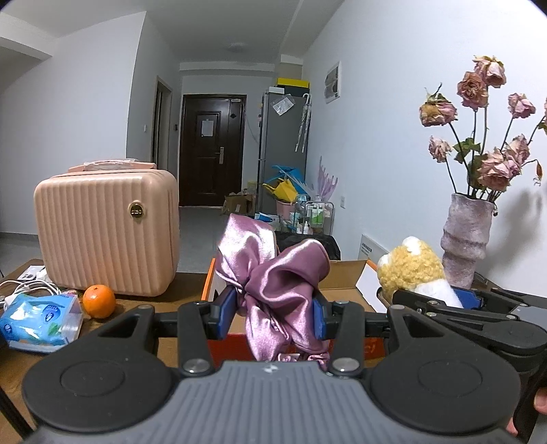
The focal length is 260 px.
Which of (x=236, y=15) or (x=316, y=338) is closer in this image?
(x=316, y=338)

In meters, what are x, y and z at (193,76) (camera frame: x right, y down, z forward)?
(-1.440, -2.773, 3.910)

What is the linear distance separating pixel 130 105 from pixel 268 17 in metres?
1.849

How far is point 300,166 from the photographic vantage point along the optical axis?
298.4 cm

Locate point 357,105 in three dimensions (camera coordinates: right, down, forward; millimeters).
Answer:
(595, -865, 1581)

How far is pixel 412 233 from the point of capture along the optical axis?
1.054 metres

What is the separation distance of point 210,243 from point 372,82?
234.2 cm

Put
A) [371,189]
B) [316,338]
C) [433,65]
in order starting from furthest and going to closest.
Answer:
[371,189]
[433,65]
[316,338]

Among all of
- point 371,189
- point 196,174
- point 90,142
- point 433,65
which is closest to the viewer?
point 433,65

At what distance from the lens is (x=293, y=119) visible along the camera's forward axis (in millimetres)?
2802

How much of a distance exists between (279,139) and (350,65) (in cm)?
136.1

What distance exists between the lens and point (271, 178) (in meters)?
2.894

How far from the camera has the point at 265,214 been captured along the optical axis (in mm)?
3010

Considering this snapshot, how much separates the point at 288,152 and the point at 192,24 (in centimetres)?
212.6

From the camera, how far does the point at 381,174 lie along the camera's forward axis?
1333 mm

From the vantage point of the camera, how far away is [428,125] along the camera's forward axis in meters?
0.345

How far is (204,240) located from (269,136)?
57.03 inches

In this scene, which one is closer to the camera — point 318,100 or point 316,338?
point 316,338

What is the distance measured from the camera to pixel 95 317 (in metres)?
0.338

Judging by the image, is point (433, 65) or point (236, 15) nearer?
point (433, 65)

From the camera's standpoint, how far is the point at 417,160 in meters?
1.004

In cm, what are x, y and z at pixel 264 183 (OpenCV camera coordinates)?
(-8.8, -49.3, 278.8)

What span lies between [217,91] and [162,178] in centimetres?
446.0
